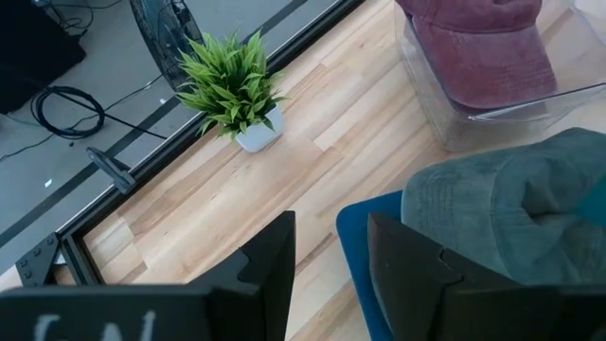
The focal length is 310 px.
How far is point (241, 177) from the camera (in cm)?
42.5
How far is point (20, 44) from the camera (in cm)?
171.2
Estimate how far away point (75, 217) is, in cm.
42.7
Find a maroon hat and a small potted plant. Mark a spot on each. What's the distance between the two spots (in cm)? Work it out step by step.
Maroon hat: at (476, 33), depth ≈ 31.3 cm
Small potted plant: at (230, 93), depth ≈ 32.7 cm
Gap across the image ≈ 26.3 cm
Depth gap = 32.7 - 31.3 = 1.4 cm
Total distance = sqrt(gap across the image^2 + depth gap^2) = sqrt(26.3^2 + 1.4^2) = 26.3 cm
